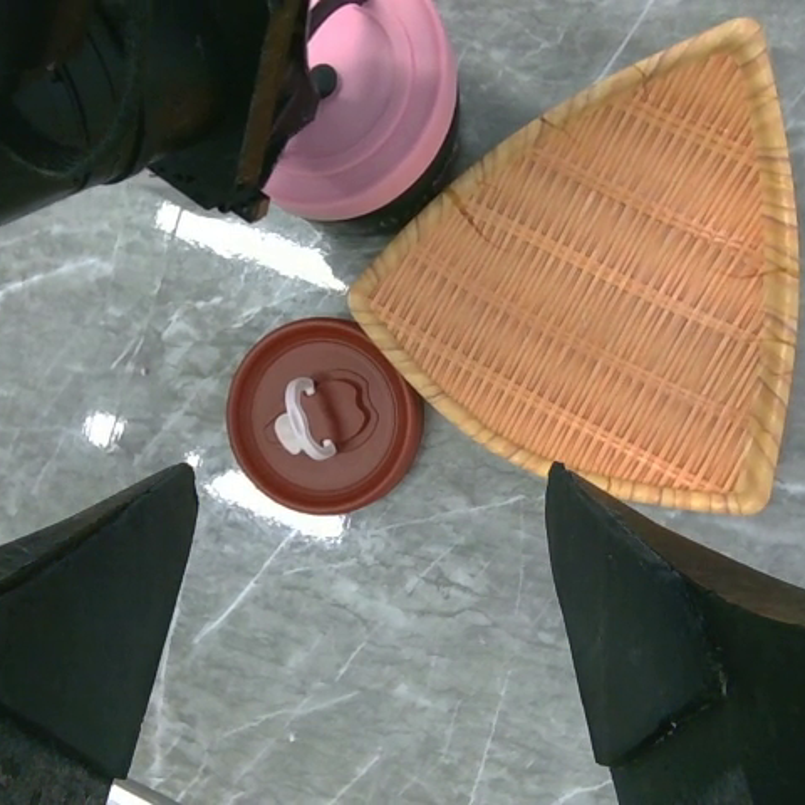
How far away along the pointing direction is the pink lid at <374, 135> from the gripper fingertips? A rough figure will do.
About 8 in, forward only.
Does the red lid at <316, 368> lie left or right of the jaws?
Looks like left.
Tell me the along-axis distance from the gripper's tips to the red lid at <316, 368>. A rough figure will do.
Looks like 7 in.
